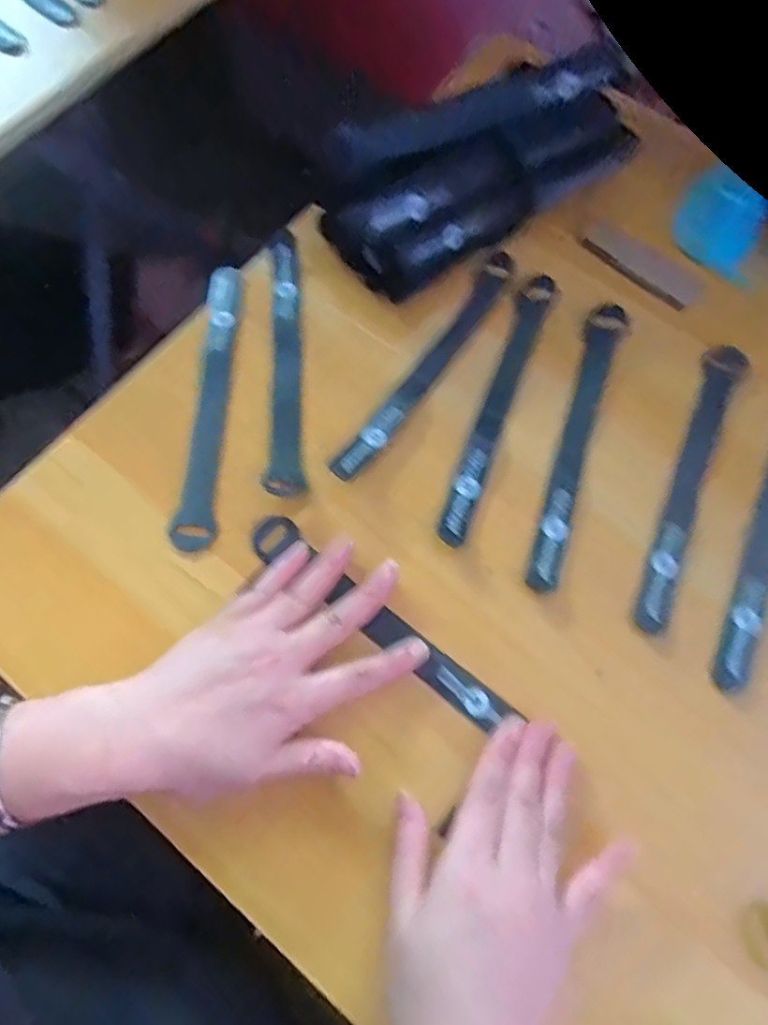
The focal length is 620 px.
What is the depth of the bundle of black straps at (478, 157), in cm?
40.7
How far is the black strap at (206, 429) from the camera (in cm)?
38.0
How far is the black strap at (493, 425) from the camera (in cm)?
38.4
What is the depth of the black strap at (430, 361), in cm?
38.7
